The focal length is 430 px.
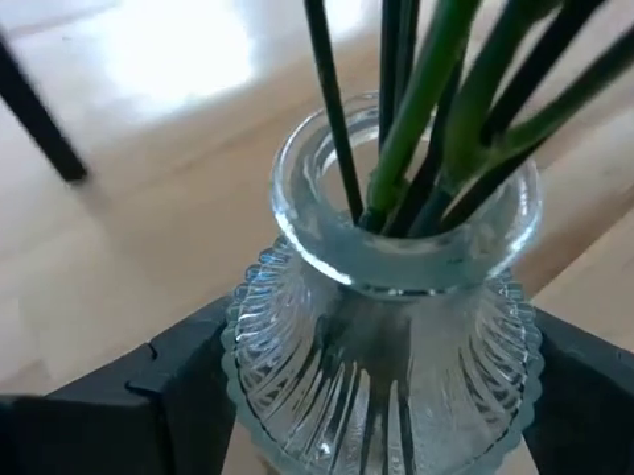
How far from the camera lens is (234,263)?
19.3 centimetres

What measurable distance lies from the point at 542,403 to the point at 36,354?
179 mm

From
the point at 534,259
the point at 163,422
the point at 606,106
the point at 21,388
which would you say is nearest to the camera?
the point at 163,422

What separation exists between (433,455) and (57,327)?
161mm

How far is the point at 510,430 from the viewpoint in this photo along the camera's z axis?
0.261 ft

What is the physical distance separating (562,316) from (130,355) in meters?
0.175

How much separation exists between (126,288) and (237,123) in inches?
4.24

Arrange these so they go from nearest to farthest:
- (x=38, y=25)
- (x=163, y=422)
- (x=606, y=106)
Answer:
(x=163, y=422)
(x=606, y=106)
(x=38, y=25)

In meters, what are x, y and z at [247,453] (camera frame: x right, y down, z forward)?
(-0.025, 0.077, 0.152)

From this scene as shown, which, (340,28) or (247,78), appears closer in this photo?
(247,78)

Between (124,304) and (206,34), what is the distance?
190 millimetres

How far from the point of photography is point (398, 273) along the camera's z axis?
0.221 ft

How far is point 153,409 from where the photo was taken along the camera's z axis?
0.201 feet

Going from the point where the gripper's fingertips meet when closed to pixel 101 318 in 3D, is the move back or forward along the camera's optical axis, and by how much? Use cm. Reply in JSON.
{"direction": "forward", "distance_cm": 7.1}

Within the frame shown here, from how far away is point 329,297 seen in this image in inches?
3.02

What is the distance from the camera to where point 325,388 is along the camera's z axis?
0.080 m

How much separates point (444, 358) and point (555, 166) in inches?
7.50

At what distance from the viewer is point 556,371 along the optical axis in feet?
0.253

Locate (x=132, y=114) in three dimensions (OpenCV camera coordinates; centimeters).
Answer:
(-10.3, -6.9, 24.4)

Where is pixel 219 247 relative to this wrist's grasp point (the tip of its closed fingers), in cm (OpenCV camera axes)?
(-6.0, -1.6, 8.9)

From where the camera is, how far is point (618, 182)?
0.219 meters

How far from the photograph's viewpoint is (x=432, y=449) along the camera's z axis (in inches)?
3.04

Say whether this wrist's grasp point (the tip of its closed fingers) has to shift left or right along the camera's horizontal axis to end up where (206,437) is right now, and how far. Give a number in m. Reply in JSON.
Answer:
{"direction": "left", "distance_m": 0.036}

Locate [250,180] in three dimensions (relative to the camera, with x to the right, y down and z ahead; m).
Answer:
(-0.034, -0.029, 0.219)

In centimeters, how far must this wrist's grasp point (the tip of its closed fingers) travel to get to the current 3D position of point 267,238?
10.1

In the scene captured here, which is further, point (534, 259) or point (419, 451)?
point (534, 259)

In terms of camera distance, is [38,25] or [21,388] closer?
[21,388]
